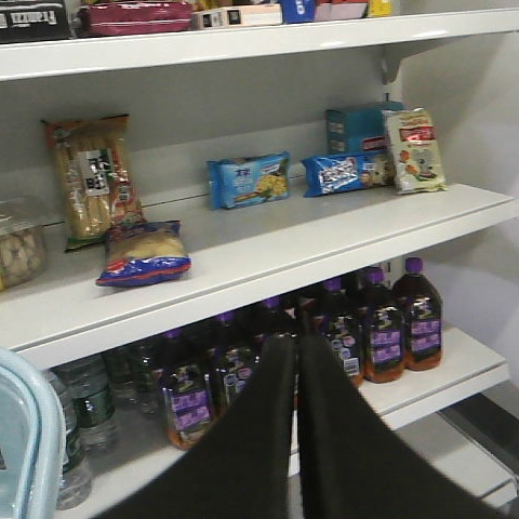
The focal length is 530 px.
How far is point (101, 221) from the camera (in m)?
0.844
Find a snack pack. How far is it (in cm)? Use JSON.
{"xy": [411, 140], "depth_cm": 96.3}
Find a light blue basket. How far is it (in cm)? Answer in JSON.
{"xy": [8, 421], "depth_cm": 27.4}
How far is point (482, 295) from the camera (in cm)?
128.3
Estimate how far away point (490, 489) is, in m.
1.036
